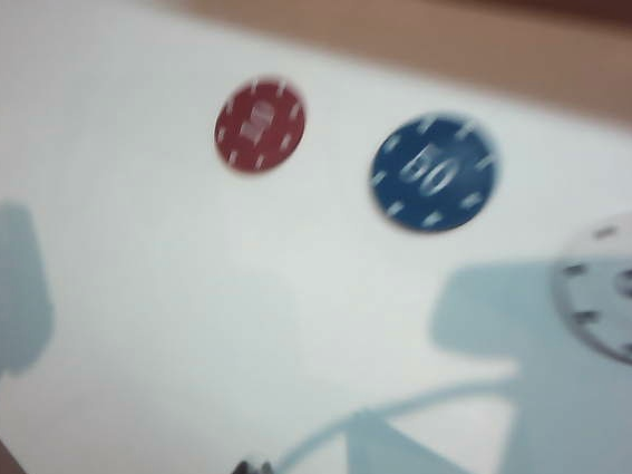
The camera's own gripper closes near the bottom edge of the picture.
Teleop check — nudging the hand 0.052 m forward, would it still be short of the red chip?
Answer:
yes
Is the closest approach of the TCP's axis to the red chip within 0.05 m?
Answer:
yes
